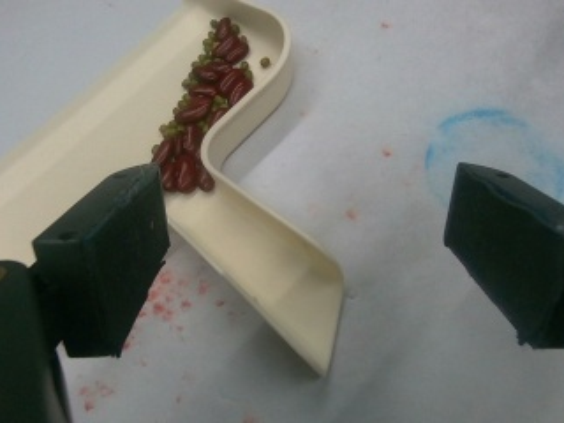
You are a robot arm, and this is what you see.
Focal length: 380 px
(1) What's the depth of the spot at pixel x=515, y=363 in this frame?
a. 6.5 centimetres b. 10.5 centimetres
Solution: b
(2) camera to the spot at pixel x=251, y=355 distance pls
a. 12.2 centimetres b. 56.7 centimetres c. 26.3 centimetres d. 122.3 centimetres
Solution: a
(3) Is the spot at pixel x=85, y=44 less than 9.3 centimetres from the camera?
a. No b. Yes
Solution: a
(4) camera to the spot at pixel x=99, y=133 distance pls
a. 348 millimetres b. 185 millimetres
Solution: b
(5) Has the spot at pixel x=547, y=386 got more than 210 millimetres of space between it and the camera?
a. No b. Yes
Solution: a
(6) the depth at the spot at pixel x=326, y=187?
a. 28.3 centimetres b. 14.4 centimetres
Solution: b
